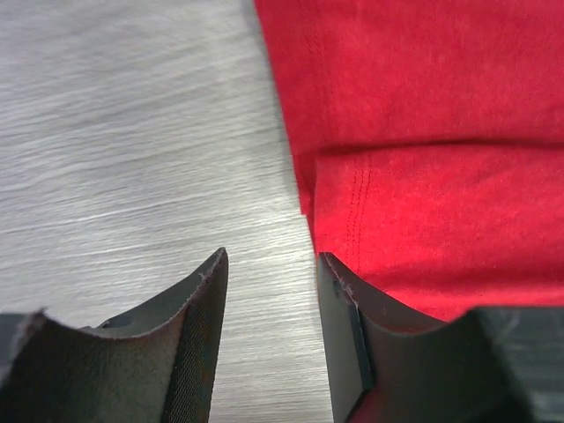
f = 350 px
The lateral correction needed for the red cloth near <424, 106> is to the right.
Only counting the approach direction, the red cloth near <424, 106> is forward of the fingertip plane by 6 centimeters.
